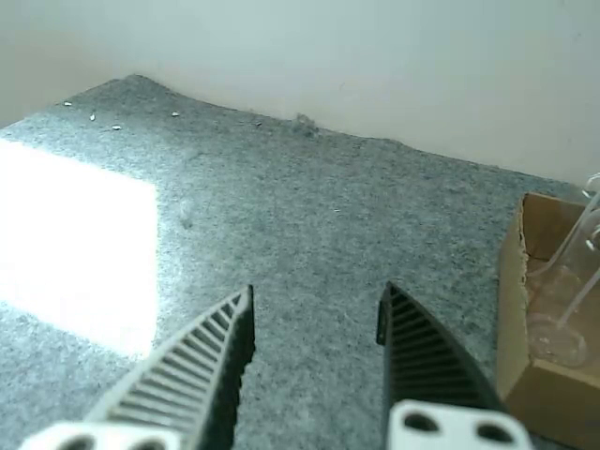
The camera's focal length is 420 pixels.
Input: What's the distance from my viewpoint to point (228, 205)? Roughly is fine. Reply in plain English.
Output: About 38 centimeters from the camera.
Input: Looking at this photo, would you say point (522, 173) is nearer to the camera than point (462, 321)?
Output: no
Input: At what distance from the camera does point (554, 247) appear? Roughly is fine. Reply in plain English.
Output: Approximately 32 centimeters.
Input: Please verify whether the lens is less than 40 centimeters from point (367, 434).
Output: yes
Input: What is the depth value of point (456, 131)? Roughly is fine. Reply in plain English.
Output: I'd estimate 46 centimeters.
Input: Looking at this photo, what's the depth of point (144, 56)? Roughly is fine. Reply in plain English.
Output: I'd say 56 centimeters.
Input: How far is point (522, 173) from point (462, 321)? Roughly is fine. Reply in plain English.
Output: I get 24 centimeters.
